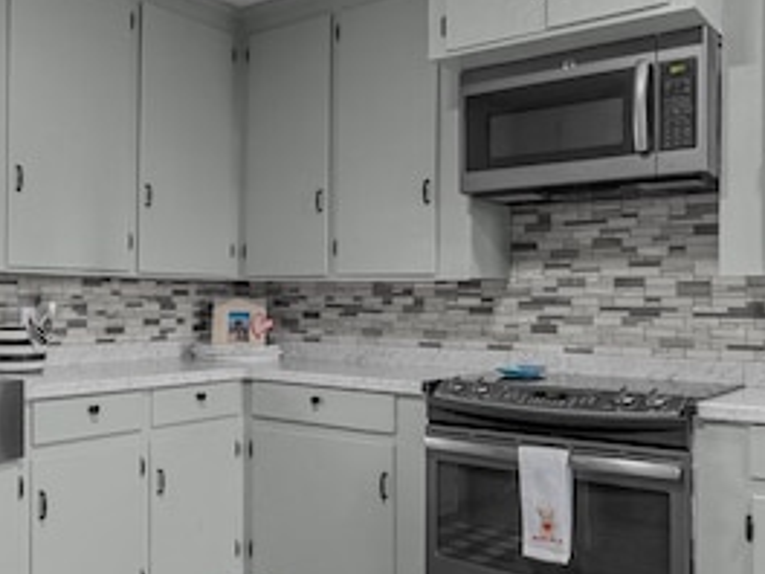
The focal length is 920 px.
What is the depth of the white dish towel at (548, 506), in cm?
262.3
